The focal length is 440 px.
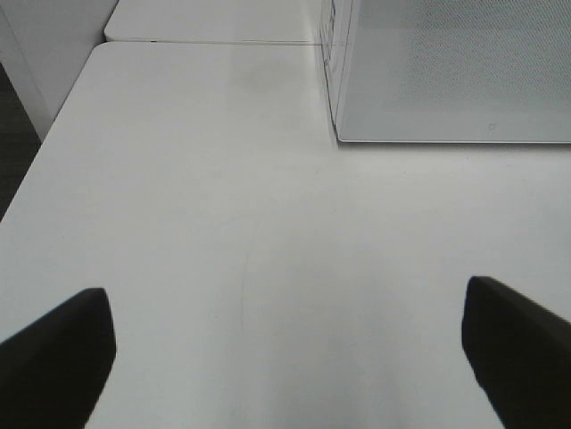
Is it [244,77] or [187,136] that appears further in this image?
[244,77]

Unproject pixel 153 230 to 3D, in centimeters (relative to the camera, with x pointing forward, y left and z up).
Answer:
(45.4, 13.4, -3.6)

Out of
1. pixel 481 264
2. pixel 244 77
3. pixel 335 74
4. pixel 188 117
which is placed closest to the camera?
pixel 481 264

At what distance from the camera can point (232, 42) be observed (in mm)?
708

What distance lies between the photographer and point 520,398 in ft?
0.316

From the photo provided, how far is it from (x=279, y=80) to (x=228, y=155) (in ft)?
0.563

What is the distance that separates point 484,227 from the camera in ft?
1.546

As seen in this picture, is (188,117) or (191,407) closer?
(191,407)

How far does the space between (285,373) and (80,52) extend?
0.530 meters

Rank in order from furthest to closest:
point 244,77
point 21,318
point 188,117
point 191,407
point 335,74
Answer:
point 244,77, point 188,117, point 335,74, point 21,318, point 191,407

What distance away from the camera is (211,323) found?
0.388m

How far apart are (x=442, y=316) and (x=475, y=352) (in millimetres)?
307

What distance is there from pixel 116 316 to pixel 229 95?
34.2 cm

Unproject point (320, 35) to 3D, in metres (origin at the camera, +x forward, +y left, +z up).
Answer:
(0.715, -0.060, 0.258)

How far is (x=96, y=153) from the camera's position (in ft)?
1.729

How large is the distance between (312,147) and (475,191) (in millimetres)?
196

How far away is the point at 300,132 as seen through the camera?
1.858ft

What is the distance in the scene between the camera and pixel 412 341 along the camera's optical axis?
0.383 metres

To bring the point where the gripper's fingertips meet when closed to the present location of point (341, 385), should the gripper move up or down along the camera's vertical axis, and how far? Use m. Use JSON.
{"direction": "down", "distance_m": 0.121}

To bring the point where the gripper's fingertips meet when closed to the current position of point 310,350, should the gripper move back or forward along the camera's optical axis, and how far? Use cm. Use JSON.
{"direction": "forward", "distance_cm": 25.4}

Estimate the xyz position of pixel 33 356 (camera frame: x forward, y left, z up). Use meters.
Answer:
(0.086, 0.048, -0.031)

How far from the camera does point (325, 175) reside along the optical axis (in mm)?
516

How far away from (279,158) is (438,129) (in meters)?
0.192

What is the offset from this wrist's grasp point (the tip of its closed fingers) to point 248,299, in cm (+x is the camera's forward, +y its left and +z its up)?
(28.4, 3.2, -6.4)

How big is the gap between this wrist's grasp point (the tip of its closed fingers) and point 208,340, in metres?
0.280

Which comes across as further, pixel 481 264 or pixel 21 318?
pixel 481 264

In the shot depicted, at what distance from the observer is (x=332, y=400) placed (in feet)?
1.141
